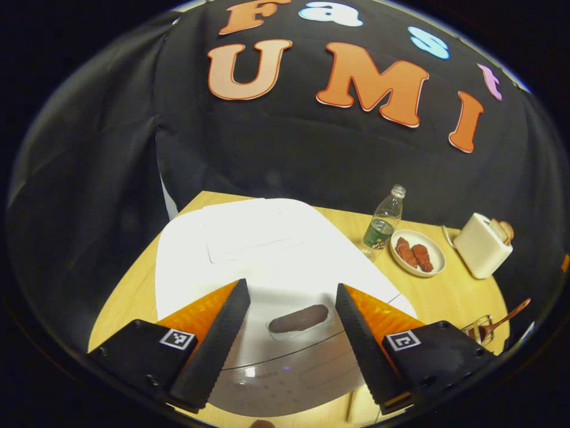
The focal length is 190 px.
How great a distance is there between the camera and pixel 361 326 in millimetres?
85

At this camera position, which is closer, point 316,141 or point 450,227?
point 316,141

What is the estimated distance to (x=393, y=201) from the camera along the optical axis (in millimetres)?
334

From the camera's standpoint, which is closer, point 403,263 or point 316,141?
point 403,263

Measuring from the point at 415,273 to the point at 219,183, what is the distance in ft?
2.608

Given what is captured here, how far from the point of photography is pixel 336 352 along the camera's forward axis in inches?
4.01

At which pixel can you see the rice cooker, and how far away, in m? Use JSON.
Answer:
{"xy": [267, 262], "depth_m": 0.185}

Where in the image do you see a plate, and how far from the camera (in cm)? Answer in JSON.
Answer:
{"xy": [417, 257], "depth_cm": 42.5}

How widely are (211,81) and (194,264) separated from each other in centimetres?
68.8

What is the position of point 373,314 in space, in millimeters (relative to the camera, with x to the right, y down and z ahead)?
(55, 72, 94)

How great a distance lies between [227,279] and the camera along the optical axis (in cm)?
16.3

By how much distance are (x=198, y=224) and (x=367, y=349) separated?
0.235m

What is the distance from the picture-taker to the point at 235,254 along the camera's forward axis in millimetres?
192

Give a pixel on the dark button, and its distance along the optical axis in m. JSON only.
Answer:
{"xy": [298, 318], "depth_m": 0.131}

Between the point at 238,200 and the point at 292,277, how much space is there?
0.515 m

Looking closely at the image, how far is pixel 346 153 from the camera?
1.858 ft

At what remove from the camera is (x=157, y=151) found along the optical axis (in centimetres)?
65.0

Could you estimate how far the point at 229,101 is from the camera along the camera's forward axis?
0.526 metres

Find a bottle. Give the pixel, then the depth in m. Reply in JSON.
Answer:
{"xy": [383, 223], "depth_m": 0.358}

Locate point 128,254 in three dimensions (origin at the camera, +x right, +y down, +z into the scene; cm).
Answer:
(-66.6, 18.9, 58.5)

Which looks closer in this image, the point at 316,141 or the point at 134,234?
the point at 316,141
